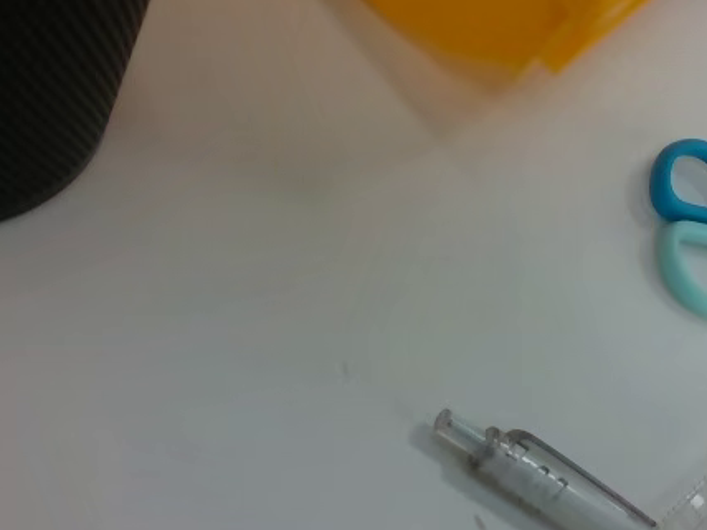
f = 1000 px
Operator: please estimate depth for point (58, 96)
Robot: 0.179 m, roughly.
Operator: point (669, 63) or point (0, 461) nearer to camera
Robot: Point (0, 461) sits closer.
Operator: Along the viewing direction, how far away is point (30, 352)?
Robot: The camera is 0.197 m from point (30, 352).
